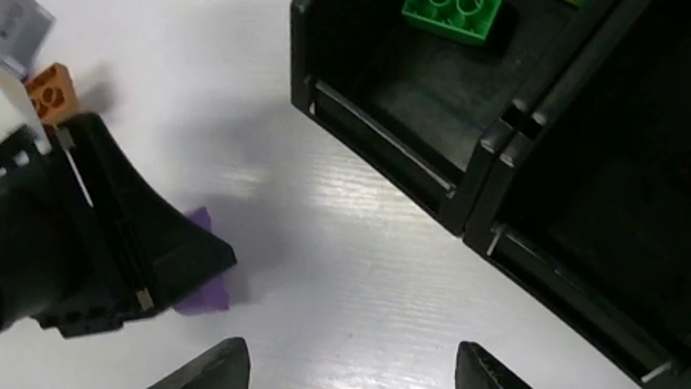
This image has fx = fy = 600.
To guard the green lego at <455, 0> against a sideways collision with the purple lego at <210, 299>, on which side of the green lego at <455, 0> should a bumper go, left or right? Left.
After turning this image a quarter turn clockwise, is the purple lego at <210, 299> above or below the green lego at <455, 0>? Above.
